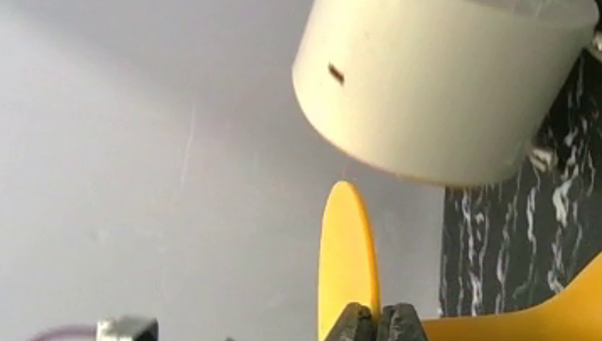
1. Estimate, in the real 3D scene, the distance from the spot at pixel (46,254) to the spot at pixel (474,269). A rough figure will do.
Looks like 48 cm.
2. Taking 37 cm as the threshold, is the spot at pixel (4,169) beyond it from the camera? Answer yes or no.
Yes.
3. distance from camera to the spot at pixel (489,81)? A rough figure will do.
Around 58 cm.
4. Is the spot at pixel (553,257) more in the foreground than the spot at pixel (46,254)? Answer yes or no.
Yes.
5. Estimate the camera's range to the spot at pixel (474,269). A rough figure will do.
Roughly 84 cm.
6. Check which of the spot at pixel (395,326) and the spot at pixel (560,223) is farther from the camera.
The spot at pixel (560,223) is further.
